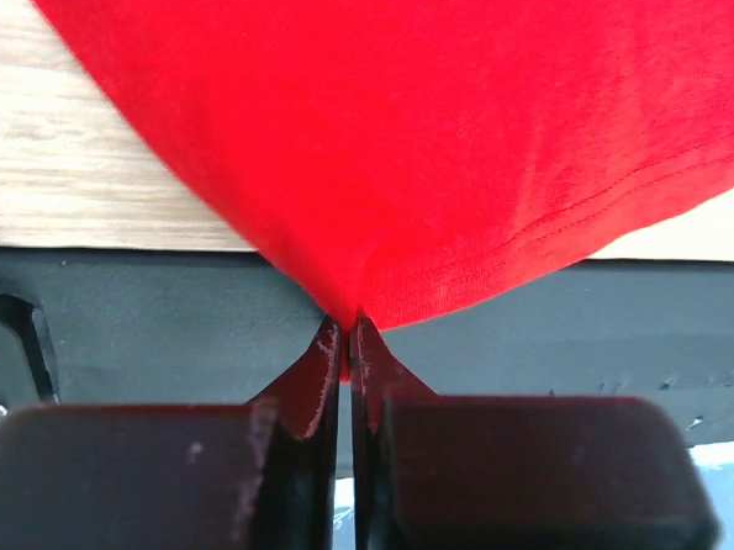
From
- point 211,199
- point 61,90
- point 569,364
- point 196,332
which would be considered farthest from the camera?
point 569,364

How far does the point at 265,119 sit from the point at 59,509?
3.84 inches

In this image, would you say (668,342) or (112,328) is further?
(668,342)

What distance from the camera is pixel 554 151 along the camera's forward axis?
0.134 metres

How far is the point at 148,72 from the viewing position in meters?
0.101

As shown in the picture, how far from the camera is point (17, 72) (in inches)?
3.85

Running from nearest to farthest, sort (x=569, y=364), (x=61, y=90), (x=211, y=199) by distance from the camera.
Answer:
(x=61, y=90) → (x=211, y=199) → (x=569, y=364)

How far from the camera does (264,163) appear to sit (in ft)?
0.387

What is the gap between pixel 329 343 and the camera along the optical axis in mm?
121

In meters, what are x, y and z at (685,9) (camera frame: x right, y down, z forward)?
(0.079, -0.066, 0.120)

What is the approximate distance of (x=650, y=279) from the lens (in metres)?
0.174

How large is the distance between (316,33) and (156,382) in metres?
0.114

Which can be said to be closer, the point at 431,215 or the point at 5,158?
the point at 5,158

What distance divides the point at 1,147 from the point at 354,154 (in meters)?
0.080

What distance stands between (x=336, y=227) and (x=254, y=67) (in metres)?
0.045

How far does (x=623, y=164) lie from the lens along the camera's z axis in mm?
141

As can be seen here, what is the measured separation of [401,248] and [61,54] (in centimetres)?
9.3

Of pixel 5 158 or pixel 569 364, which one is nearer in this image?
pixel 5 158

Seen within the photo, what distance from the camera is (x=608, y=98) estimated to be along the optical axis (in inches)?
5.06

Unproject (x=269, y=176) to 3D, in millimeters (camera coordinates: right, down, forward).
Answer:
(-24, -24, 120)

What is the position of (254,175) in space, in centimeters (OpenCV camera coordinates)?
(-2.8, -2.5, 11.9)

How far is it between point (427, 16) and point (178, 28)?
0.054m

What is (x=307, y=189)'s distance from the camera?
0.124 m
